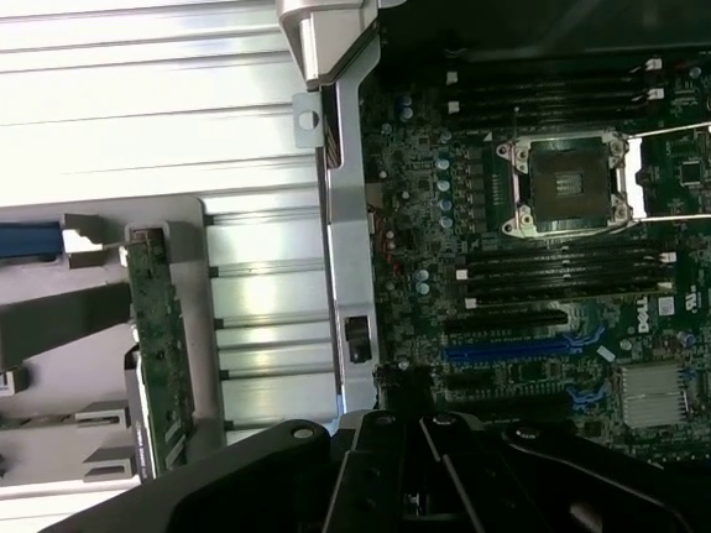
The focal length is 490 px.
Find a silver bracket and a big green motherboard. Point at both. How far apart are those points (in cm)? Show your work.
Silver bracket: at (307, 103), depth ~ 21.5 cm
Big green motherboard: at (565, 214), depth ~ 35.1 cm
Difference across the image ~ 17.2 cm
Depth difference = 35.1 - 21.5 = 13.6 cm
Total distance = sqrt(difference across the image**2 + depth difference**2) = sqrt(17.2**2 + 13.6**2) = 21.9 cm
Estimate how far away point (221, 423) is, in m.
0.370
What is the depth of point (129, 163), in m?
0.366
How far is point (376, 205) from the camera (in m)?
0.317
